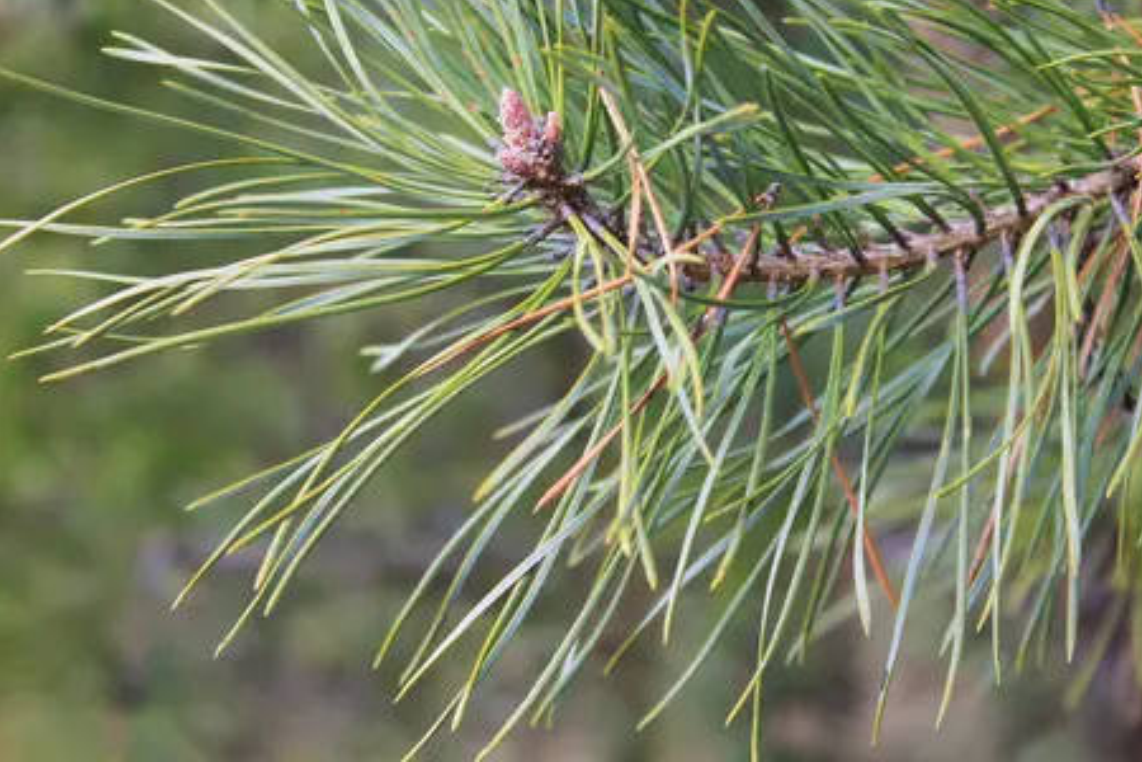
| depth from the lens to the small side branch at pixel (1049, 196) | 0.355 meters |
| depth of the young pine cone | 0.316 meters |
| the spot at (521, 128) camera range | 0.316 meters |
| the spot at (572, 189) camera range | 0.320 meters |
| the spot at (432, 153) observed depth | 0.336 meters |
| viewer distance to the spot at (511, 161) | 0.315 meters |
